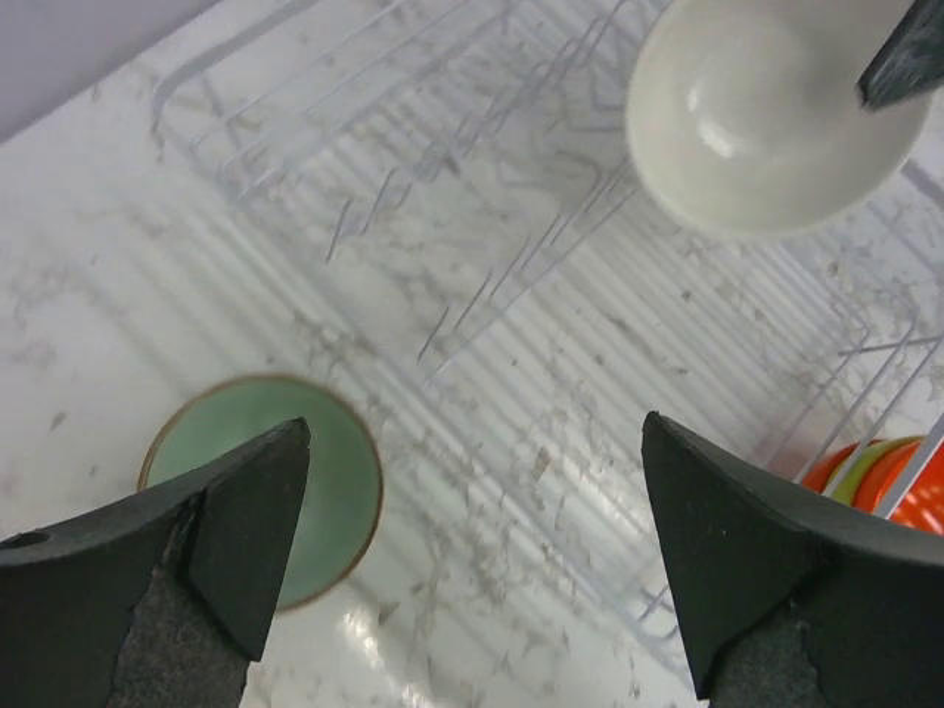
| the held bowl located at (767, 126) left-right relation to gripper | right |
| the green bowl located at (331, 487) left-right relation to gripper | left |
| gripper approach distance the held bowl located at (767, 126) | 17 centimeters |
